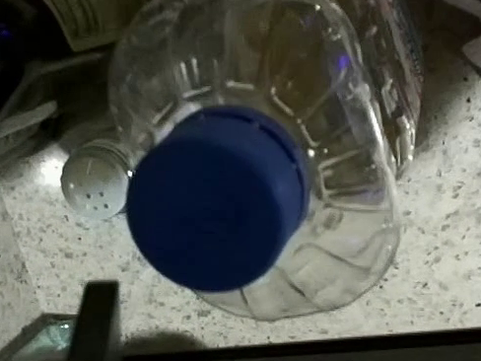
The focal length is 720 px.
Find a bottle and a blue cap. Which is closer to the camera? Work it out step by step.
Bottle: at (265, 69), depth ≈ 18.2 cm
Blue cap: at (217, 189), depth ≈ 16.2 cm
Depths: 16.2 < 18.2
Closer to the camera: blue cap
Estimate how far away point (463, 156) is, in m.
0.405
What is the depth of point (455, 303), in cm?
43.3
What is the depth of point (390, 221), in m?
0.202
